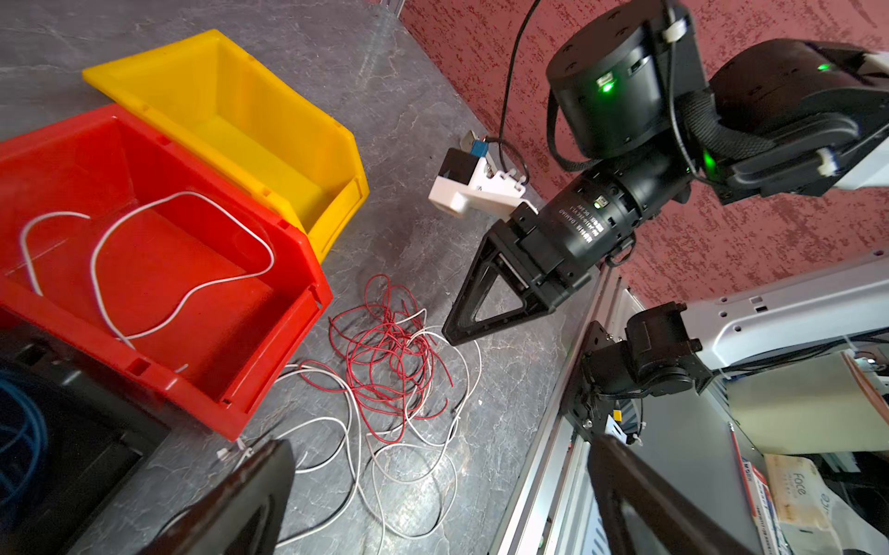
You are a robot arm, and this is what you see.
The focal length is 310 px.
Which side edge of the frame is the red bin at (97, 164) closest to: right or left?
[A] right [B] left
B
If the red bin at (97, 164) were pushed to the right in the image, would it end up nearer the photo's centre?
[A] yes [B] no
A
